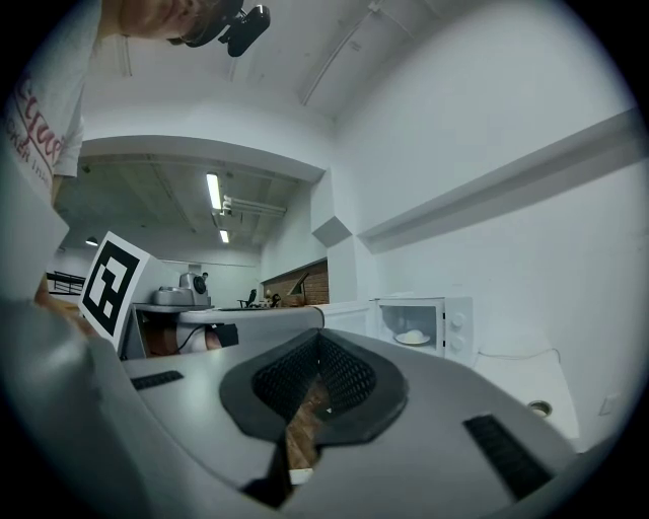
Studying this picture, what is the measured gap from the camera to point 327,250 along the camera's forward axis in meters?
1.521

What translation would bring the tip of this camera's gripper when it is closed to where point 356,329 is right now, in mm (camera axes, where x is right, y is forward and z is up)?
(155, 548, -291)

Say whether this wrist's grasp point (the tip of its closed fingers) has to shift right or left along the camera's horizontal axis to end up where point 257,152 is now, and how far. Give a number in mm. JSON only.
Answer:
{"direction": "left", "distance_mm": 548}

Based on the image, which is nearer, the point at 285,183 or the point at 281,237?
the point at 285,183

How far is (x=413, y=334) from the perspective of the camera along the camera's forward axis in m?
0.595

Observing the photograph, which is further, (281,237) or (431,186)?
(281,237)

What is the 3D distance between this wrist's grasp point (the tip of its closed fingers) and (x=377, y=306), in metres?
0.696

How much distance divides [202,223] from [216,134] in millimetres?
5141

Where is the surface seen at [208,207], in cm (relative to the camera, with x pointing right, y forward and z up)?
(-343.9, 381.6, 142.7)

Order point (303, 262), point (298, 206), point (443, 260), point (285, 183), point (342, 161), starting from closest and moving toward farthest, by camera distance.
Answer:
point (443, 260)
point (342, 161)
point (303, 262)
point (298, 206)
point (285, 183)

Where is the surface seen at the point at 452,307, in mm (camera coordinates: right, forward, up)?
(423, 403, -173)

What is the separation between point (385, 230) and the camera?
3.649ft

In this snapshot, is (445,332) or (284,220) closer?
(445,332)

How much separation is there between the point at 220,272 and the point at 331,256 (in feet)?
18.390

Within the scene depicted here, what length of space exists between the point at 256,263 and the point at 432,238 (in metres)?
6.158

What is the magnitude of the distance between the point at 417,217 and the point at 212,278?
256.33 inches

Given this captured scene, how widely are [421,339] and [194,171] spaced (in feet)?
14.224

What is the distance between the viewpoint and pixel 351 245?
1188 millimetres

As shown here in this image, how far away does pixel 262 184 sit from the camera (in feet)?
10.000

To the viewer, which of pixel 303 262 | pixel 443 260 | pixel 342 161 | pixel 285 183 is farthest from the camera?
pixel 285 183

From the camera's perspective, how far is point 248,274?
5696 mm

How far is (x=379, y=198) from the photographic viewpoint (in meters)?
0.992

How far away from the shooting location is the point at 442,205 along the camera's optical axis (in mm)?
728

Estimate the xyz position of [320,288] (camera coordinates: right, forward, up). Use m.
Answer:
(-0.044, 2.036, -0.448)

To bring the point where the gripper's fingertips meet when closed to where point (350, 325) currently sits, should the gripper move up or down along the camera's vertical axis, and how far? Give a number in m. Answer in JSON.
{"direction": "down", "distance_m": 0.264}

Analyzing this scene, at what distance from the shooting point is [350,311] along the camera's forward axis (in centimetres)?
64.8

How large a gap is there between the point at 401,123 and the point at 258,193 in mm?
3287
